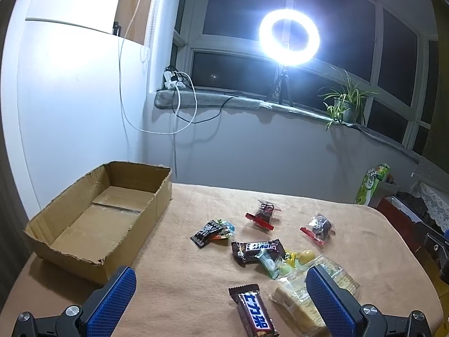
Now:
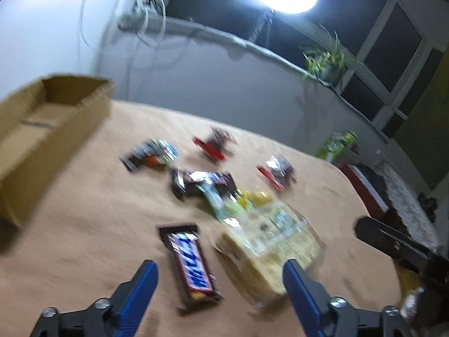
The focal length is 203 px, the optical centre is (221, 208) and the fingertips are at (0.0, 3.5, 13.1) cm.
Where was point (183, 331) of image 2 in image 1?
out of view
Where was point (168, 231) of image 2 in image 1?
[236, 291]
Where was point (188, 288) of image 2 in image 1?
[253, 329]
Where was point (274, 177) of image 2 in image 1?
[315, 234]
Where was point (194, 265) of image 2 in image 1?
[257, 313]
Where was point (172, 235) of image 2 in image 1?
[240, 294]
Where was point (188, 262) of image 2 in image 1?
[252, 311]
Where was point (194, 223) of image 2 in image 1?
[255, 283]
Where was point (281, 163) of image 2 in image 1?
[320, 222]
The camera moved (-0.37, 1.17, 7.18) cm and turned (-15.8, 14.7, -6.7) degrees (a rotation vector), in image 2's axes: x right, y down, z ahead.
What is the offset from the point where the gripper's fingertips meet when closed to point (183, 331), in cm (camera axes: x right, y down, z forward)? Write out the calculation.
In image 1: out of view, so can't triangulate
Estimated depth ≈ 13.6 cm
Right of the camera ≈ -3.0 cm
Down from the camera ≈ 9.6 cm
From the fingertips = (right, down, depth) − fingertips = (-3.0, 9.6, 13.6) − (0.0, 3.5, 13.1) = (-3.0, 6.1, 0.5) cm
Between the fingers? no
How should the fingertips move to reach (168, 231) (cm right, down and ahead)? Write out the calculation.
In image 1: (236, 291)
Lens distortion: too large to triangulate
Estimated depth ≈ 17.3 cm
Right of the camera = (x − centre x) × depth ÷ focal length = (168 − 221) × 17.3 ÷ 203 = -4.5 cm
Down from the camera = (y − centre y) × depth ÷ focal length = (231 − 208) × 17.3 ÷ 203 = 2.0 cm
From the fingertips = (right, down, depth) − fingertips = (-4.5, 2.0, 17.3) − (0.0, 3.5, 13.1) = (-4.5, -1.5, 4.2) cm
Between the fingers? no
